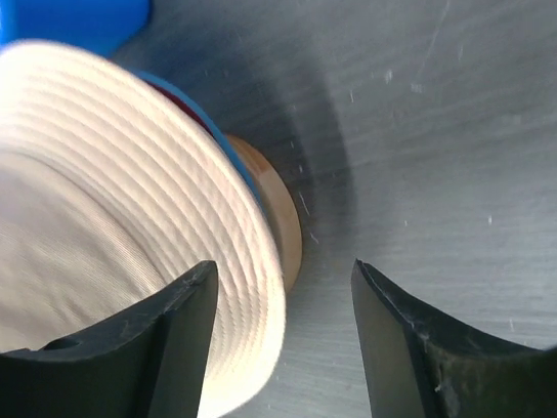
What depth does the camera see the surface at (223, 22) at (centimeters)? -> It's about 28.5 centimeters away.
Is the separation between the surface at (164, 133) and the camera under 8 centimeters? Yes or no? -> No.
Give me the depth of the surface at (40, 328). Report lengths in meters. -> The depth is 0.151 meters.
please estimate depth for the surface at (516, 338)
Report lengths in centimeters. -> Roughly 21.9 centimeters.
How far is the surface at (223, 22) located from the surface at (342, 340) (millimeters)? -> Somewhere around 247 millimeters.
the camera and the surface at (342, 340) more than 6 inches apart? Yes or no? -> Yes.
